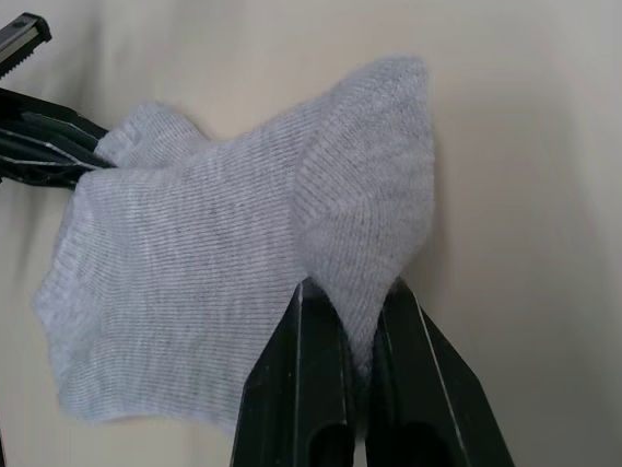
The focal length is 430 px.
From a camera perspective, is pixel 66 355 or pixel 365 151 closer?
pixel 365 151

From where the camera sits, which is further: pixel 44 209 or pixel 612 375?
pixel 44 209

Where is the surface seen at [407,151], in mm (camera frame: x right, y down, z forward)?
(19, -16, 83)

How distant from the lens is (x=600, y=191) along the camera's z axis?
0.280 feet

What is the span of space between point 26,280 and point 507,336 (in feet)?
0.789

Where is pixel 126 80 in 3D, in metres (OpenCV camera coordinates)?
(-0.094, -0.078, 0.219)

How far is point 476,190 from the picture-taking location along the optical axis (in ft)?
0.303

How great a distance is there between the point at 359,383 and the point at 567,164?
6.5 cm

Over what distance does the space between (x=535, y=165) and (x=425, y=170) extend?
2.7cm

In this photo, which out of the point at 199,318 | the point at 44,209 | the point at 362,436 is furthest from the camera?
the point at 44,209

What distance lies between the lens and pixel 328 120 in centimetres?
8.8

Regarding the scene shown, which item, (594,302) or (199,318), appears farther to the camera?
(199,318)

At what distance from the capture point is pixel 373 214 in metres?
0.077

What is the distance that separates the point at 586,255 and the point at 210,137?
13.2 cm

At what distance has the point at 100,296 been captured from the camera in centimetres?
15.1

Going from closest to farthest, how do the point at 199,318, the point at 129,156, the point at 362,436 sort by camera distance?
the point at 362,436
the point at 199,318
the point at 129,156

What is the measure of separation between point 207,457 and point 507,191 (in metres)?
0.101

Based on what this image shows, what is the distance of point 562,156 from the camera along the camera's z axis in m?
0.090

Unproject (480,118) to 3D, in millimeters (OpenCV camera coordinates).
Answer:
(39, -26, 98)

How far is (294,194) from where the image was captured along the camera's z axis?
0.285 feet

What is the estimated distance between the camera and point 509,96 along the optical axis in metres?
0.098

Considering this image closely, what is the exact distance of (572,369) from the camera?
8.0 cm
